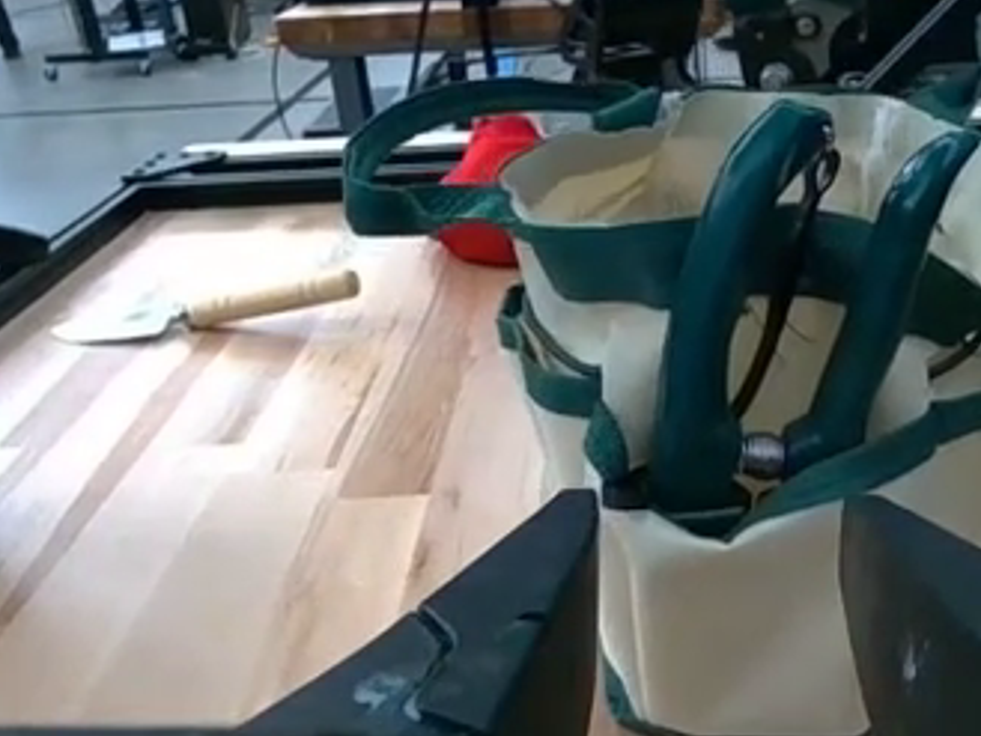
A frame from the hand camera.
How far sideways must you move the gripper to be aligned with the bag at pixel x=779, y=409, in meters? 0.021 m right
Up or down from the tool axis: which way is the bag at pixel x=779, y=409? down
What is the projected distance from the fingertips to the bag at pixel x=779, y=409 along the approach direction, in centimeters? ~10.4 cm
